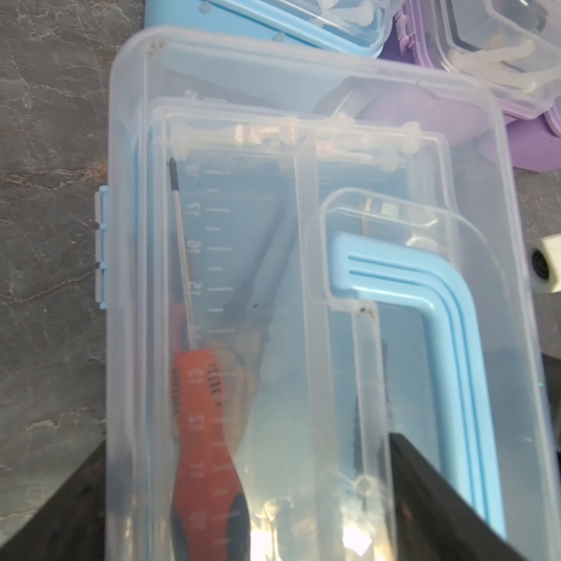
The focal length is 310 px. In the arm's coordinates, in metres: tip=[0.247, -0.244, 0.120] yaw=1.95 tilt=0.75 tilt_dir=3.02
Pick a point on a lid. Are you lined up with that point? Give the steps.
Lid: pixel (530, 45)
Going straight down, the gripper lands at: (172, 394)
Error right in the picture ~ 0.230 m
Error up in the picture ~ 0.225 m
Picture right, in the arm's axes = (cos(yaw), sin(yaw)) = (cos(1.95), sin(1.95)) = (-0.370, 0.929)
Picture up, in the arm's axes = (-sin(yaw), cos(yaw)) = (-0.929, -0.370)
Move = error right * picture right + error up * picture up = 0.230 * (-0.370, 0.929) + 0.225 * (-0.929, -0.370) = (-0.294, 0.130) m
New position = tip + move = (0.247, -0.244) + (-0.294, 0.130) = (-0.047, -0.114) m
Length of the move = sqrt((-0.294)**2 + 0.130**2) = 0.321 m
Lined up (within 0.02 m)? 0.321 >= 0.02, so no
